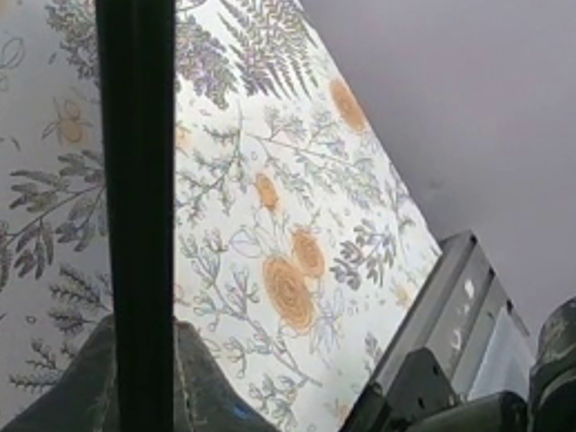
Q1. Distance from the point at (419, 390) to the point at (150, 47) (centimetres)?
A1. About 44.4 centimetres.

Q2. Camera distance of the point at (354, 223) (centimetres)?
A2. The camera is 53.0 centimetres from the point at (354, 223).

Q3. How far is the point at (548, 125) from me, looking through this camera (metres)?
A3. Its depth is about 0.652 metres.

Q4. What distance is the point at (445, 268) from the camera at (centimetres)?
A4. The depth is 63.1 centimetres.

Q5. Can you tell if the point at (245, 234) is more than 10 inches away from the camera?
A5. yes

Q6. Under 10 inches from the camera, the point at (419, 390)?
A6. no

